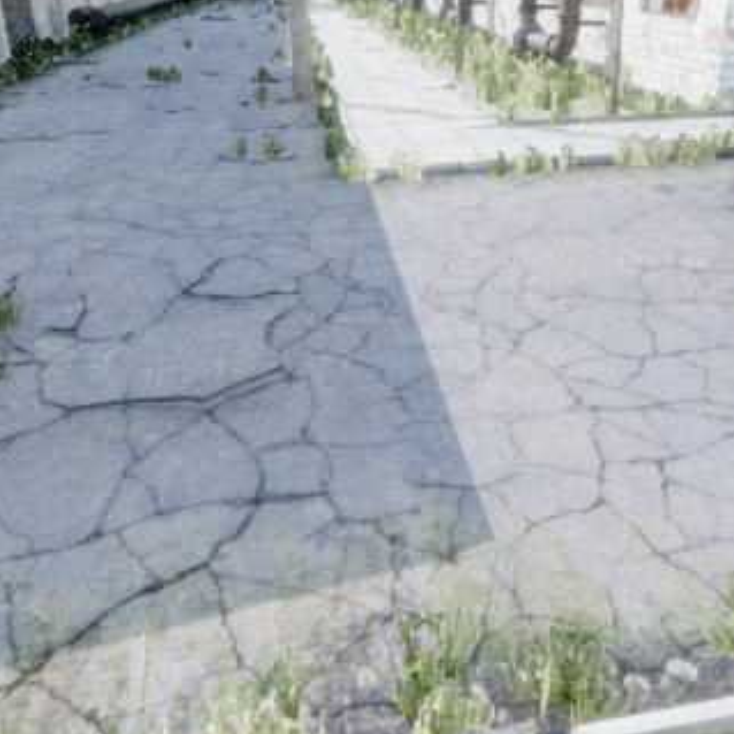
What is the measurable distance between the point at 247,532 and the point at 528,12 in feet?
74.0

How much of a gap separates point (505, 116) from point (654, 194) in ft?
19.5

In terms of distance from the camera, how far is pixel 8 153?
1315 cm

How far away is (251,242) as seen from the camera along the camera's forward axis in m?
8.63

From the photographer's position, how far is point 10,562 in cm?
445

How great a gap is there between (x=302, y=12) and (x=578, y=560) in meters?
15.4

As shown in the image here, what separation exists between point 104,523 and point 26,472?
2.75 feet

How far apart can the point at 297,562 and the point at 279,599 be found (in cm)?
25

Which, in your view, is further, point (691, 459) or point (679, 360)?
point (679, 360)

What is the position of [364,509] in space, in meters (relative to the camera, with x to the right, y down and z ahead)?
(0.01, 0.80, 4.58)

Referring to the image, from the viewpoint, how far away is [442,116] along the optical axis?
48.7 feet

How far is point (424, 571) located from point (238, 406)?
2.11 metres

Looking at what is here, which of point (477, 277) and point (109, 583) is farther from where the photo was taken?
point (477, 277)

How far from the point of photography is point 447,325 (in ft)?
21.5

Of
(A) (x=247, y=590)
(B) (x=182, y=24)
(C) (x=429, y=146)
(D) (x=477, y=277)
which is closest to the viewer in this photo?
(A) (x=247, y=590)

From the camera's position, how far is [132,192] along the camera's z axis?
10.7 meters

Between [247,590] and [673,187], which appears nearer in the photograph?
[247,590]

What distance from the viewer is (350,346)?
20.7 ft

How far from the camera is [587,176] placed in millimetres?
10497

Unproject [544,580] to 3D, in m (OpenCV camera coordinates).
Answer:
(0.94, 1.08, 4.01)

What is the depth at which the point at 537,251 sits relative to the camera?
7.95m

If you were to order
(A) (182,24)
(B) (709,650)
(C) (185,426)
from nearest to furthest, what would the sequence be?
(B) (709,650) < (C) (185,426) < (A) (182,24)

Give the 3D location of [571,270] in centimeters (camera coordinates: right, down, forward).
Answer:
(216, -103, 747)
